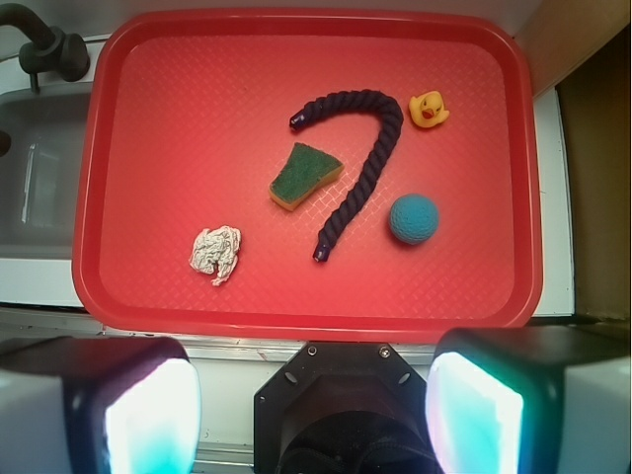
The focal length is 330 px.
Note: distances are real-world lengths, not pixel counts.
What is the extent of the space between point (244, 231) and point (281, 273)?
4.6 centimetres

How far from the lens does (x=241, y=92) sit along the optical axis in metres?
0.281

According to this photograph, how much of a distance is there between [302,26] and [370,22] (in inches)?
2.35

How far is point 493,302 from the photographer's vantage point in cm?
26.3

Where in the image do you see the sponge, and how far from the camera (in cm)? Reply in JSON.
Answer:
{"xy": [304, 176], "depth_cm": 26.0}

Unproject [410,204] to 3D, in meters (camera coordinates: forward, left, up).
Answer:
(0.248, -0.084, 0.028)

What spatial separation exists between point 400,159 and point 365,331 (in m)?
0.145

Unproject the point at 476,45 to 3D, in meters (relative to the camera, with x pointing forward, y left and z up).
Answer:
(0.282, -0.161, 0.179)

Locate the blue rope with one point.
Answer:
[370,163]

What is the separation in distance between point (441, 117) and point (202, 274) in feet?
0.788

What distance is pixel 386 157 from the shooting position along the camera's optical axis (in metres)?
0.267

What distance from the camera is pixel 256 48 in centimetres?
28.4

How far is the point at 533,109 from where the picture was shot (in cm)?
28.1

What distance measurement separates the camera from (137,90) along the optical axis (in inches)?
11.14

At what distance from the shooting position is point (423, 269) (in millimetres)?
266

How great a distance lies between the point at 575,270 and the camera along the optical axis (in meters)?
0.267
